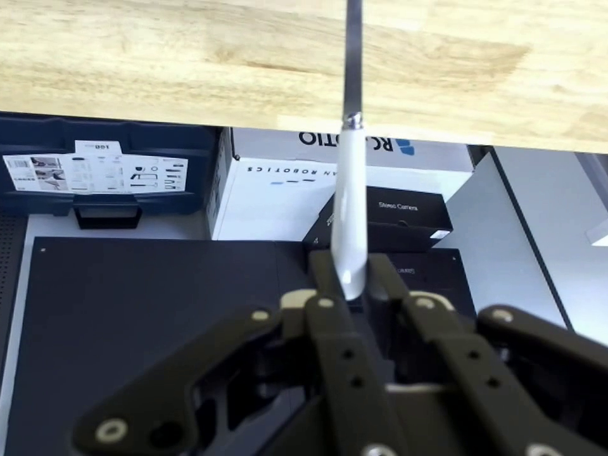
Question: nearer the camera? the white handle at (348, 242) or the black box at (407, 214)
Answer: The white handle sits closer.

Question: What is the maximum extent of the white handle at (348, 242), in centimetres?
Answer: It's 5.9 centimetres long.

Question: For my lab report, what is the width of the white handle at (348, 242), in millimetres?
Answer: Somewhere near 11 millimetres.

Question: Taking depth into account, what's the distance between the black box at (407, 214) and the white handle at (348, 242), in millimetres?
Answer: Roughly 662 millimetres in a straight line.

